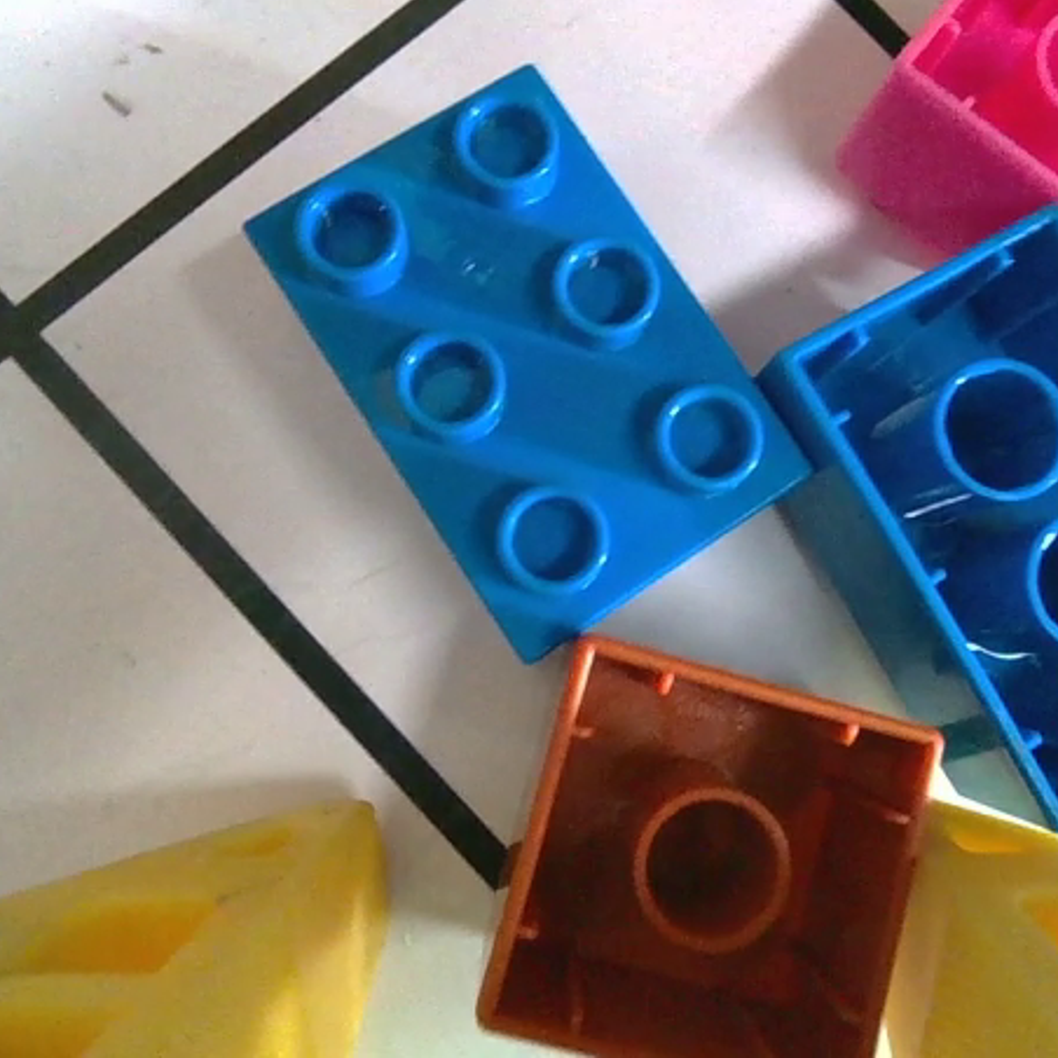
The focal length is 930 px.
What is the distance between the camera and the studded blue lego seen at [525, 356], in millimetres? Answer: ~84 millimetres.
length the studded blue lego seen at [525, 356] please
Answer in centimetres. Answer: ~4.7 centimetres.
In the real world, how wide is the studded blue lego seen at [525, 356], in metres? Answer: ~0.031 metres.
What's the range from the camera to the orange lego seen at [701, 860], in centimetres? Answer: ~8.9 centimetres.
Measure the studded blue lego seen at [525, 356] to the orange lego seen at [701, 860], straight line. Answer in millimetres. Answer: ~51 millimetres.
